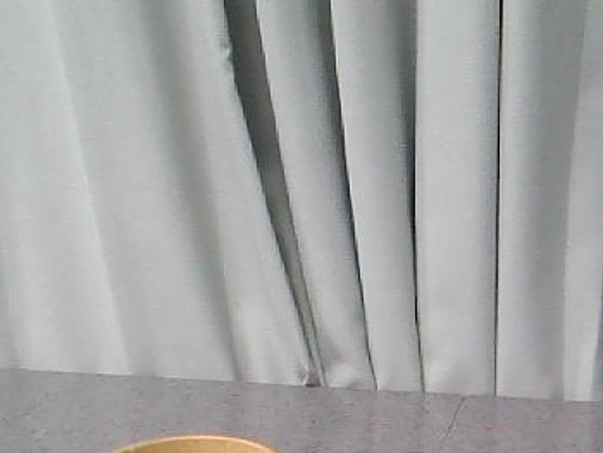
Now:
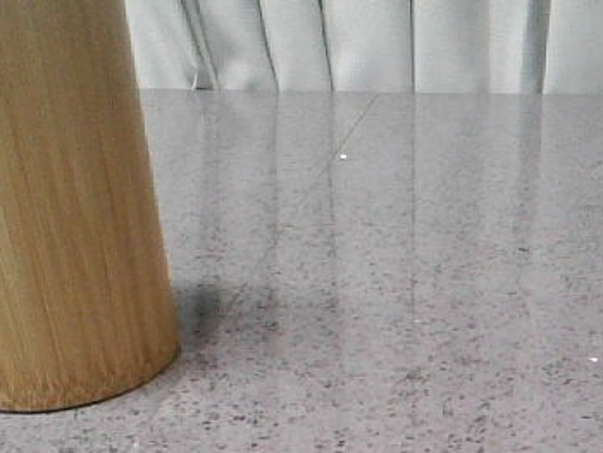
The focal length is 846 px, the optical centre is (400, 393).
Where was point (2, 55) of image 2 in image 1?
out of view
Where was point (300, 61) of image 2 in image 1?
[397, 366]
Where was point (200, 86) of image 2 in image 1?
[309, 383]
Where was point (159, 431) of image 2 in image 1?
out of view
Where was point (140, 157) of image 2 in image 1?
out of view
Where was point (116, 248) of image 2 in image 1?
out of view
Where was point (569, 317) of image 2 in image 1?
out of view
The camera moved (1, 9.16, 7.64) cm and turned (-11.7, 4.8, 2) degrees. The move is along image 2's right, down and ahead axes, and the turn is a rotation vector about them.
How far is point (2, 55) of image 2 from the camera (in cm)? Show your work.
Same point in image 1: out of view, so can't triangulate
Estimated depth: about 24.0 cm
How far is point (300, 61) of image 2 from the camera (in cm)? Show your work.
Same point in image 1: (397, 366)
Lens distortion: small
Without the rotation = (397, 366) rotated by (11.7, -4.8, -2) degrees = (321, 190)
Shift in y = 190 - 61 = 129 px
Pixels from centre = 190 - 393 = -203 px
Depth = (focal length * move down - pixels from centre * move ahead) / shift = (846 * 9.16 - (-203) * 7.64) / 129 = (7749.36 - (-1550.92)) / 129 = 9300.28 / 129 = 72.1 cm
